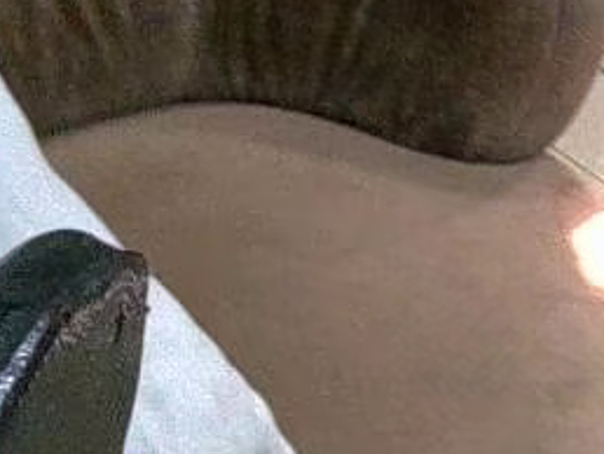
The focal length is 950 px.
Q: is pixel column 378, row 148 closer than 30 centimetres to the camera
A: no
Q: the depth at pixel column 221, row 429? Reply in plain English.
A: Pixel column 221, row 429 is at a depth of 43.2 centimetres.
Q: What's the camera's distance to pixel column 553, row 136? Reply in plain English.
A: Relative to the camera, pixel column 553, row 136 sits at a depth of 74.3 centimetres.
